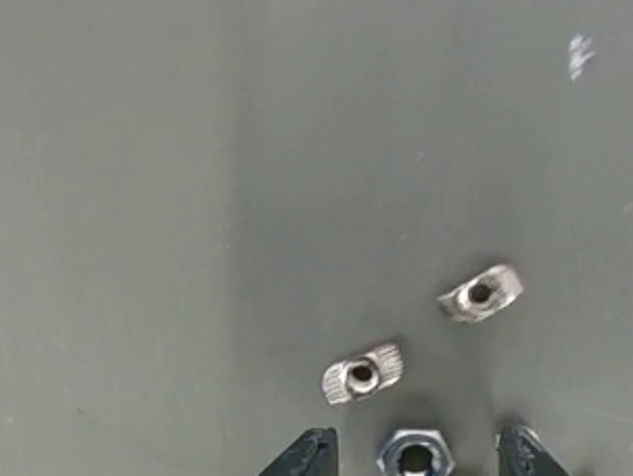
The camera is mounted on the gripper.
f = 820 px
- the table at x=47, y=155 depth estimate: 15.6 cm
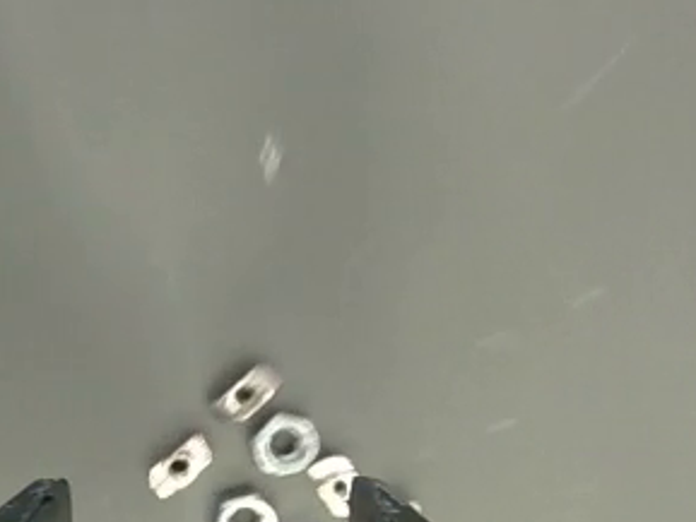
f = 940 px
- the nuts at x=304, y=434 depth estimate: 20.6 cm
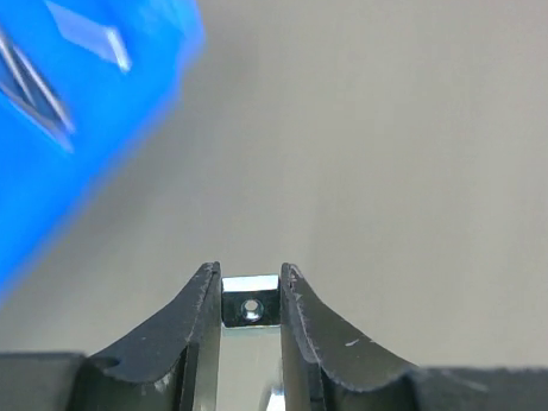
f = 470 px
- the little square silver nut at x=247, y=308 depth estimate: 14.4 cm
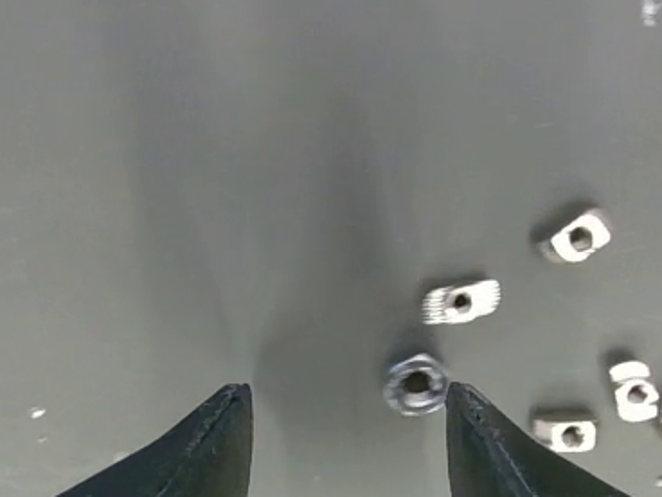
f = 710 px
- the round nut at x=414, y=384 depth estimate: 15.6 cm
